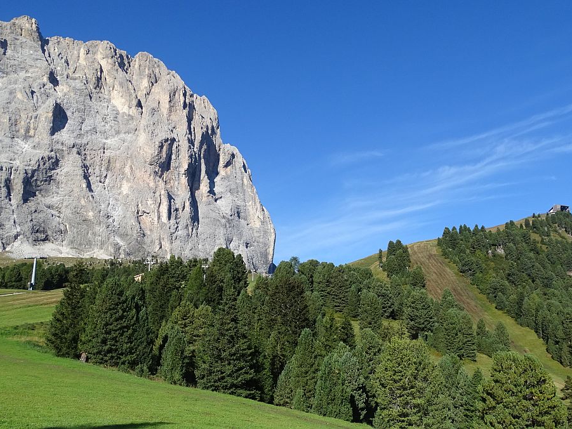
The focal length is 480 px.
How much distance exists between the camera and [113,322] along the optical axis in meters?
64.1

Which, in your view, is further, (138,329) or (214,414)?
(138,329)

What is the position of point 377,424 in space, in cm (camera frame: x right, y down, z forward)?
(1155, 2659, 5992)

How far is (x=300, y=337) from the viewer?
67.9 metres

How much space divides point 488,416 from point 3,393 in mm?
51945

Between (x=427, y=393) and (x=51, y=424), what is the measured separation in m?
47.0

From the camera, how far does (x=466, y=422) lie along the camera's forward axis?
67338mm

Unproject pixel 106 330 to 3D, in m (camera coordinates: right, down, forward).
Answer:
(-23.04, 15.04, 63.67)

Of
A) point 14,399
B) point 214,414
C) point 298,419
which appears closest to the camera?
point 14,399

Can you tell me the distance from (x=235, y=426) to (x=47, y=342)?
1741 inches

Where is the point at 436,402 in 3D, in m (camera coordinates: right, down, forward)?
(19.03, 23.77, 59.61)

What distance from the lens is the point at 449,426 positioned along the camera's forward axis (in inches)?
2318

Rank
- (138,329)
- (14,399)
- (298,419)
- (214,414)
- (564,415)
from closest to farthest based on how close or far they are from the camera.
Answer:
1. (14,399)
2. (214,414)
3. (298,419)
4. (564,415)
5. (138,329)

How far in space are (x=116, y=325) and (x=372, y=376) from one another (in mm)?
36405

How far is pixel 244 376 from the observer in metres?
61.3

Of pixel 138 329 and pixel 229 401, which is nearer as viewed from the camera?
pixel 229 401

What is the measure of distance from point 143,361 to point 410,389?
114 feet

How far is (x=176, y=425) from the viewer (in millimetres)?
28271

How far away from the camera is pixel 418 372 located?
6013 centimetres

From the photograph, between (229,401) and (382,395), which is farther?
(382,395)

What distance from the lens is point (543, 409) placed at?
2198 inches

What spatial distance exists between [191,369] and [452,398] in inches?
1519

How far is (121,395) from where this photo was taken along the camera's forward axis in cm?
3725
